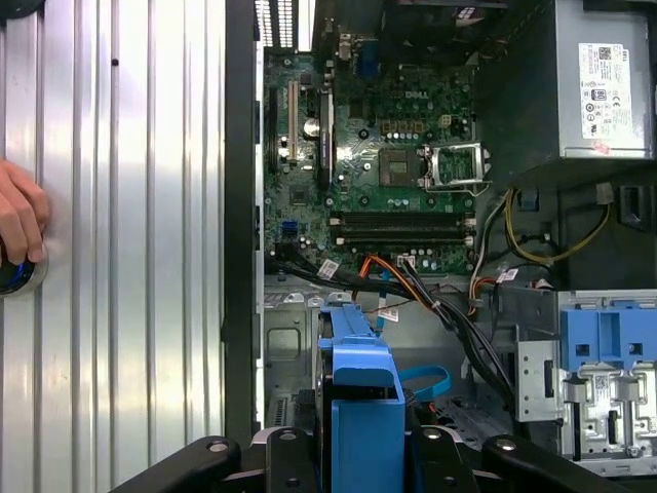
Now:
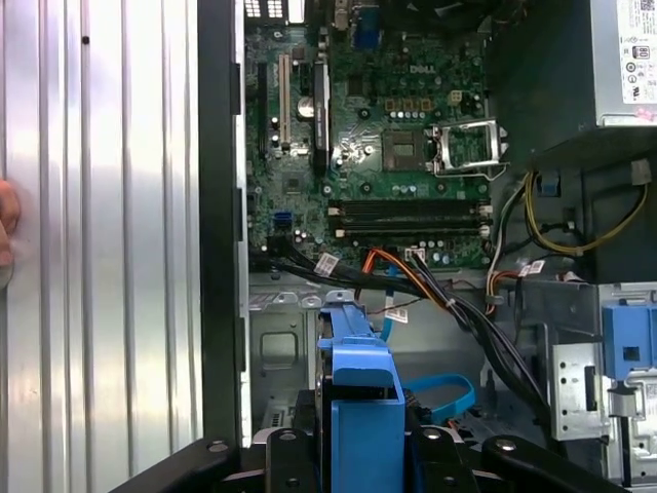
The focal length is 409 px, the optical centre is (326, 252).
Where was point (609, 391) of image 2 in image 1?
[564, 381]
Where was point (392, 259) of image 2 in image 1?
[386, 265]
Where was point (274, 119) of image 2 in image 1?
[283, 138]
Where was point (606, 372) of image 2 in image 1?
[562, 365]
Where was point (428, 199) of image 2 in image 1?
[419, 212]
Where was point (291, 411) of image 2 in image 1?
[293, 398]
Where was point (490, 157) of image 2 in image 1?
[475, 176]
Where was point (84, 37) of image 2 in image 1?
[114, 60]
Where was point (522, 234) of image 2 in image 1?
[502, 244]
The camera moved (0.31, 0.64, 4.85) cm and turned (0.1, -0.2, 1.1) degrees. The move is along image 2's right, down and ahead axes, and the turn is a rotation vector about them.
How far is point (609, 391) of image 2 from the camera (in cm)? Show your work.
Same point in image 1: (564, 381)
Lens distortion: small
With the camera's turn undone = (564, 381) rotated by (-0.1, 0.2, -1.1) degrees = (568, 377)
Shift in x = 568 − 609 = -41 px
Pixels from centre = 568 − 326 = 242 px
Depth = (focal length × move right − pixels from centre × move ahead) ÷ shift = (409 × 0.31 − 242 × 4.85) ÷ (-41) = (126.79 − 1173.7) ÷ (-41) = -1046.91 ÷ (-41) = 25.5 cm
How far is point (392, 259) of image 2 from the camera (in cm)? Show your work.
Same point in image 1: (386, 265)
Lens distortion: small
With the camera's turn undone = (386, 265) rotated by (-0.1, 0.2, -1.1) degrees = (388, 265)
Shift in y = 265 − 259 = 6 px, too small to triangulate
Depth by eye ≈ 35.7 cm
